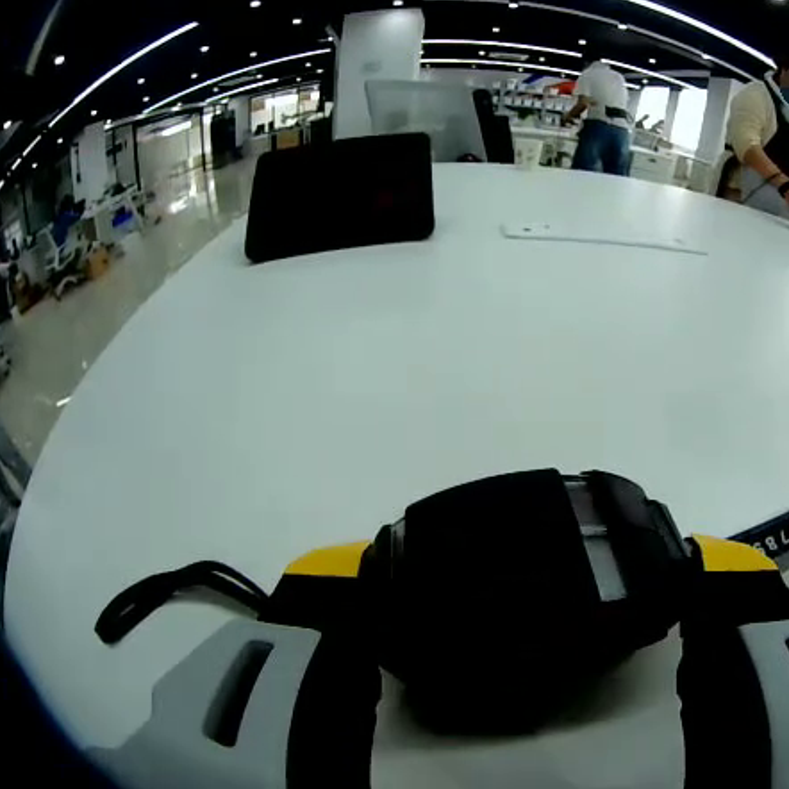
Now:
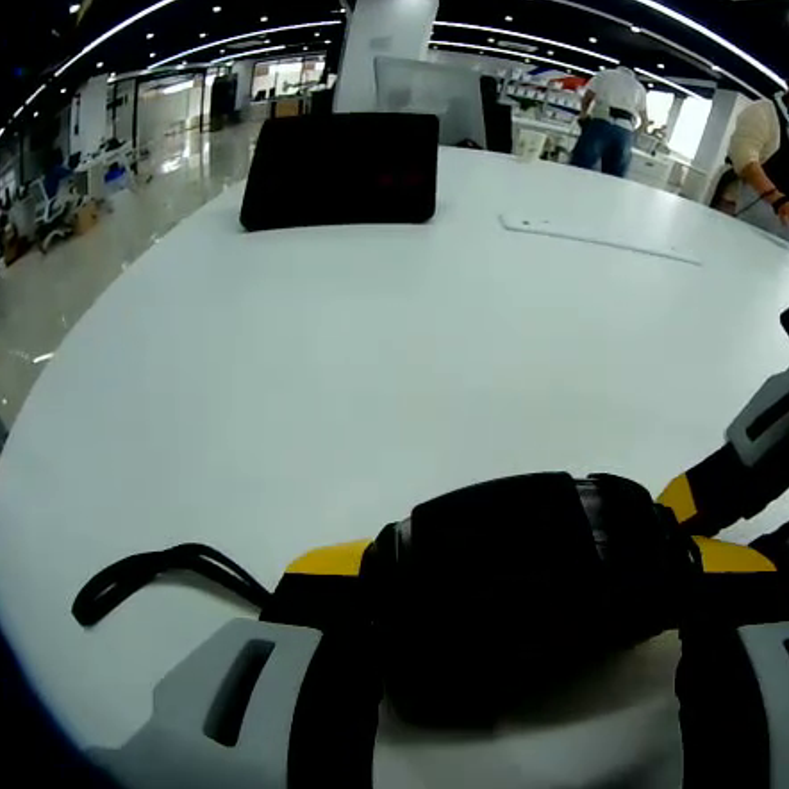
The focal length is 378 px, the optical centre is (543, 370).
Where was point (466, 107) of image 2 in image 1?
[464, 122]
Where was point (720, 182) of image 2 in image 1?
[723, 171]
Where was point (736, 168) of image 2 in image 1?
[738, 154]
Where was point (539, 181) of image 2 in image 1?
[539, 187]
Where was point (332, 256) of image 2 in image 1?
[337, 279]
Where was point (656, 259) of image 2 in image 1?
[661, 253]
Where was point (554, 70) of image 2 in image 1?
[548, 76]
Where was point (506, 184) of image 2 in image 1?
[505, 194]
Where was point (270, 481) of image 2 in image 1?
[282, 497]
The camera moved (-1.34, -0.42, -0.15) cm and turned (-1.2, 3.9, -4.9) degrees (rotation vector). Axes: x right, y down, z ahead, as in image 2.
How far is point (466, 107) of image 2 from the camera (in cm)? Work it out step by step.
Same point in image 1: (464, 122)
Lens distortion: too large to triangulate
Depth ≈ 102.6 cm
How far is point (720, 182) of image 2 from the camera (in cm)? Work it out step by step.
Same point in image 1: (723, 171)
Lens distortion: too large to triangulate
Depth ≈ 129.0 cm
